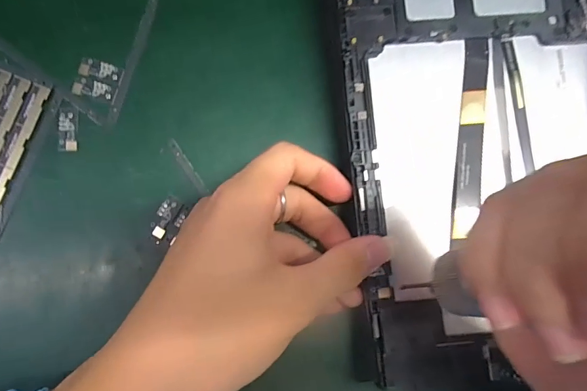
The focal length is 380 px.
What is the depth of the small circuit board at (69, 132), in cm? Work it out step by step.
Opposite edges: (67, 107), (67, 151)
Actual span ~ 2.6 cm
Span in pixels = 151 - 107 = 44 px
Distance from the camera = focal length * actual span / span in pixels = 380 * 2.6 / 44 = 22.5 cm
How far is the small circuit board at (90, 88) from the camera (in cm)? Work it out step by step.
Opposite edges: (73, 83), (113, 96)
Actual span ~ 2.5 cm
Span in pixels = sqrt((113 - 73)**2 + (96 - 83)**2) = 42 px
Distance from the camera = focal length * actual span / span in pixels = 380 * 2.5 / 42 = 22.6 cm
